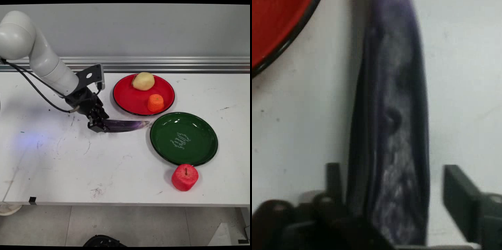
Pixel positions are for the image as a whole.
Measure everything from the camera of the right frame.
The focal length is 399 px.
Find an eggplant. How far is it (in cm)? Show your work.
Position in the image: (396, 86)
Endpoints: (355, 101), (427, 104)
Size in the image = sqrt((427 - 355)^2 + (104 - 101)^2) = 72 px
Physical size: about 4.1 cm
Depth = focal length * physical size / size in the image = 399 * 4.1 / 72 = 22.7 cm
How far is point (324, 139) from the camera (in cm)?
24.0
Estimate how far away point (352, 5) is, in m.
0.256
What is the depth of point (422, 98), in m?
0.231
